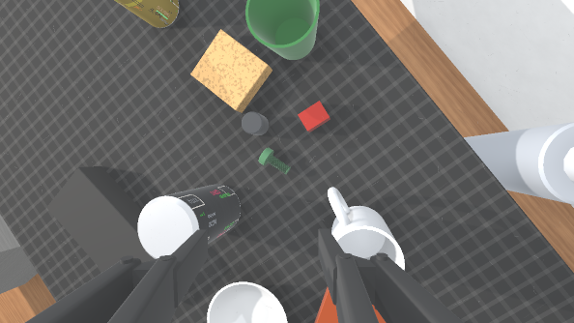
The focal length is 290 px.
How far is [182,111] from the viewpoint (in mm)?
408

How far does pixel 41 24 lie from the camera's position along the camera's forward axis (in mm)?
449

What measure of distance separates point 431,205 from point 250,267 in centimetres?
24.5

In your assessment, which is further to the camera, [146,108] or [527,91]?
[527,91]

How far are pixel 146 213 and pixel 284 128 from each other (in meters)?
0.189

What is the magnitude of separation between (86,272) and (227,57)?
385 mm

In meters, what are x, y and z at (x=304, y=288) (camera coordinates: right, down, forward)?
(0.023, 0.167, 0.380)

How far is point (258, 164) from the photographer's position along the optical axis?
15.28 inches

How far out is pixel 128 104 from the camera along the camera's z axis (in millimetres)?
424

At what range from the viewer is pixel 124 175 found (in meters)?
0.428

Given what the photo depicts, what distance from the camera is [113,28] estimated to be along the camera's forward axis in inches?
16.74

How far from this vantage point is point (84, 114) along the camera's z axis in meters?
0.438

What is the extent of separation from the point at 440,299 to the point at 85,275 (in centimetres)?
50.1

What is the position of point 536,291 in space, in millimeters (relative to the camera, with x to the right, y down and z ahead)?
(285, 149, 327)

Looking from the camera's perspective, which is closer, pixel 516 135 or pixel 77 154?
pixel 516 135

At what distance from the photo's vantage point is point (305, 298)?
0.380 meters

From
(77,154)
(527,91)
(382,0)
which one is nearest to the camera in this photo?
(77,154)
